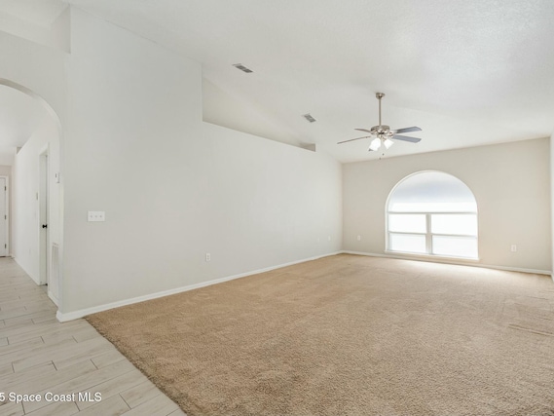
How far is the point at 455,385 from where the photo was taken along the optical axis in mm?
1845

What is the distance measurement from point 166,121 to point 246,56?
4.98 feet

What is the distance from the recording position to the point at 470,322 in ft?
9.52

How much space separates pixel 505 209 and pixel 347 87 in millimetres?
4189

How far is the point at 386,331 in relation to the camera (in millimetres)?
2693

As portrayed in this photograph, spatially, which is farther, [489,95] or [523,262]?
[523,262]

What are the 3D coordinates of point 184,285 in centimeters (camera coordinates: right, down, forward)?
(-140, 118, 413)

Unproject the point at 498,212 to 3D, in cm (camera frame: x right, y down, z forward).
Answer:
(455, 10, 551)

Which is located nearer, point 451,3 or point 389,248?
point 451,3

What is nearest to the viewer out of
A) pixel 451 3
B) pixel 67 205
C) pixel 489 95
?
pixel 451 3

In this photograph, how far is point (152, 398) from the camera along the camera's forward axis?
1.77 meters

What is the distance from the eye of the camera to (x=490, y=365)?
2.08 meters

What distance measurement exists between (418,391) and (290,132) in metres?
5.51

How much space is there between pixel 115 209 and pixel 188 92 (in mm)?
2086

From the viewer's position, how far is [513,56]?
9.15 ft

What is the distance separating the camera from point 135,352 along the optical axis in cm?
233

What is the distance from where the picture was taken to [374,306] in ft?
11.2

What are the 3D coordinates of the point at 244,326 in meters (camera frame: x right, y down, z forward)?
(-0.33, 1.24, 2.85)

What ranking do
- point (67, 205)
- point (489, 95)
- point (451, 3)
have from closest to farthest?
point (451, 3) → point (67, 205) → point (489, 95)

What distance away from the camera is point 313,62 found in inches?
149

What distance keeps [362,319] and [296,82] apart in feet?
12.0

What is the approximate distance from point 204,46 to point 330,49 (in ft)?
5.87

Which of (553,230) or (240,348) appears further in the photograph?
(553,230)
